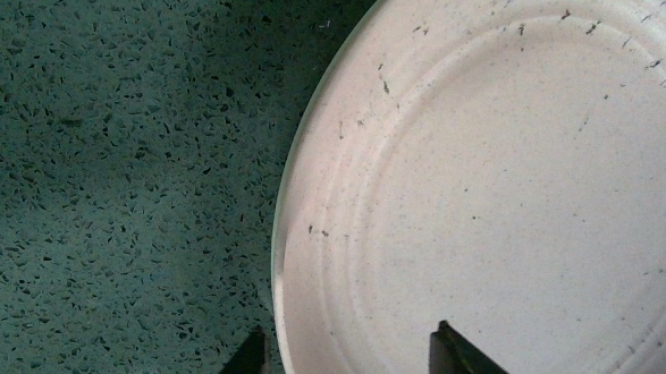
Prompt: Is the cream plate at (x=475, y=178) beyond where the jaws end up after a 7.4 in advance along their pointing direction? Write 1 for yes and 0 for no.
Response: 0

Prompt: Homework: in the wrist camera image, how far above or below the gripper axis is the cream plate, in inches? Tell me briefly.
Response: Jog 0.3 in up.

